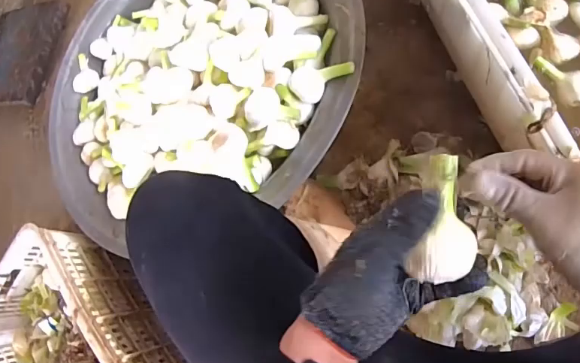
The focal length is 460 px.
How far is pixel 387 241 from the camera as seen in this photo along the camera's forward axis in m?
0.29

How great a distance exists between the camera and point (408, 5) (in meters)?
0.93

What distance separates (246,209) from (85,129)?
21.79 inches

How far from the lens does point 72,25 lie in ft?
3.91

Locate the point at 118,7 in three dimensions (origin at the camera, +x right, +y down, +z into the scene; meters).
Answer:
(-0.406, -0.385, 0.926)

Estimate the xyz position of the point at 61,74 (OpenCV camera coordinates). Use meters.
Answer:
(-0.528, -0.247, 0.924)

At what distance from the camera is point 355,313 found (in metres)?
0.30

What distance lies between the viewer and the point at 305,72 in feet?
2.40

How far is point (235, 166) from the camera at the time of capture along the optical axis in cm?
68.2

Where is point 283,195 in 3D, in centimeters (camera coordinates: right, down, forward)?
(-0.9, 2.0, 71.1)

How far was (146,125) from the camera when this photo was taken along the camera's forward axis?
0.80 meters

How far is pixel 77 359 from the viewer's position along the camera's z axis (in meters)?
0.75

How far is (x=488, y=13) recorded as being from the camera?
0.50m
